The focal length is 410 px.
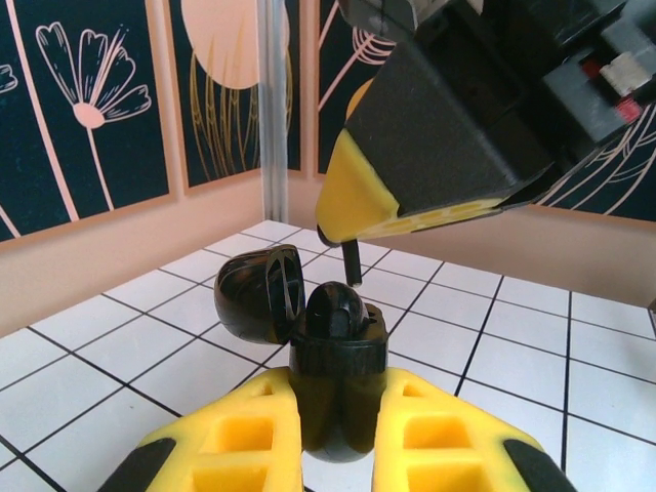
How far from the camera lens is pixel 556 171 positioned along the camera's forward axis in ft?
0.44

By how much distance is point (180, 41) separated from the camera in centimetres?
63.9

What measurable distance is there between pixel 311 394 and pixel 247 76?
0.81m

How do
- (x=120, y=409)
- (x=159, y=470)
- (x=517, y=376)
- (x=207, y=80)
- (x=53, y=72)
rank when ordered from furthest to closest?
(x=207, y=80) → (x=53, y=72) → (x=517, y=376) → (x=120, y=409) → (x=159, y=470)

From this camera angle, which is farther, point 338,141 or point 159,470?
point 338,141

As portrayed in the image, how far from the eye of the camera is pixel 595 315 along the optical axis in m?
0.57

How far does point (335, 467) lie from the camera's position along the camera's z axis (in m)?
0.34

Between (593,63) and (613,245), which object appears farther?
(613,245)

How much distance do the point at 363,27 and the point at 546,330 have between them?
0.49 m

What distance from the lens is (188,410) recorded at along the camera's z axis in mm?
391

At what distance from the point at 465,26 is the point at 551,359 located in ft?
1.51

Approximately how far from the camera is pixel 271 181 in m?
0.90

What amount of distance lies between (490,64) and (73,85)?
56.2 centimetres

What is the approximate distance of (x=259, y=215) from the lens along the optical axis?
3.004 feet

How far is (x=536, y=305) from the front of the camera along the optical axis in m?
0.59

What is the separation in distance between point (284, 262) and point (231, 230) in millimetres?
777

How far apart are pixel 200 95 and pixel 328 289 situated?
706mm

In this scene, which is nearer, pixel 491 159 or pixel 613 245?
pixel 491 159

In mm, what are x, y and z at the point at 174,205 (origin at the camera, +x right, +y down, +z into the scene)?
(-261, -74, 697)

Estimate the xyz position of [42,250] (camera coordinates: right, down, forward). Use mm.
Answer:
(-368, 3, 521)

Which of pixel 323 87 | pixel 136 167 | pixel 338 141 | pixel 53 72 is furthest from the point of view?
pixel 323 87

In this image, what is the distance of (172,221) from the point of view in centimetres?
69.9

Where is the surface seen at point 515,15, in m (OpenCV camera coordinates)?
(0.051, -0.062, 0.108)
